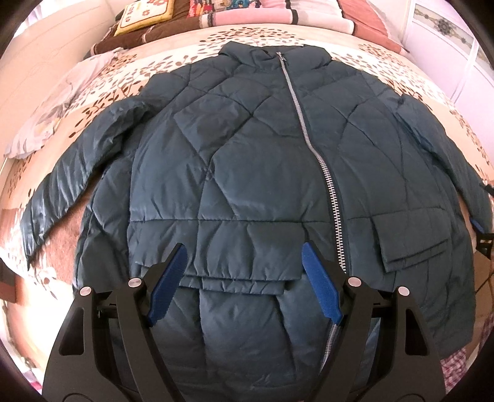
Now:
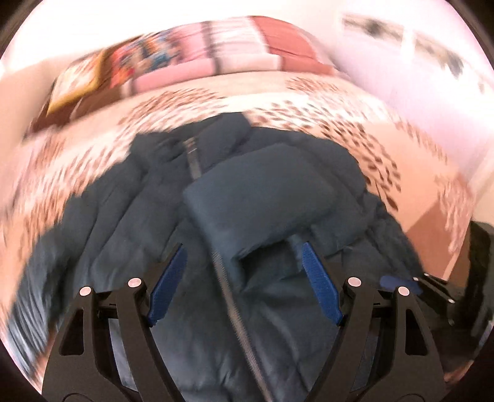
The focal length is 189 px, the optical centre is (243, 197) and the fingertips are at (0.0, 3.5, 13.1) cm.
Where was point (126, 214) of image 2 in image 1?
[217, 86]
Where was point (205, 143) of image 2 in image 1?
[292, 58]
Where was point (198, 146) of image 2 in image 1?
[286, 58]
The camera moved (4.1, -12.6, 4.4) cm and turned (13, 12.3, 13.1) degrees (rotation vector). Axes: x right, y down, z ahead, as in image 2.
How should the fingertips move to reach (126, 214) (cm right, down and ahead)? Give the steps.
Match in image 1: (217, 86)
Lens distortion: too large to triangulate
Depth by eye ≈ 24.2 cm
Right of the camera ≈ -17.5 cm
Down from the camera ≈ 2.5 cm
From the fingertips = (right, down, depth) - fingertips = (-17.5, 2.5, 24.2) - (0.0, 3.5, 13.1) = (-17.5, -1.0, 11.1) cm
Between the fingers? no
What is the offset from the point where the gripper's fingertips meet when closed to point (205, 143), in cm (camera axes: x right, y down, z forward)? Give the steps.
Match in image 1: (292, 58)
Lens distortion: too large to triangulate
Depth by eye ≈ 33.6 cm
Right of the camera ≈ -7.1 cm
Down from the camera ≈ -9.9 cm
From the fingertips = (right, down, depth) - fingertips = (-7.1, -9.9, 33.6) - (0.0, 3.5, 13.1) = (-7.1, -13.4, 20.5) cm
Between the fingers? no
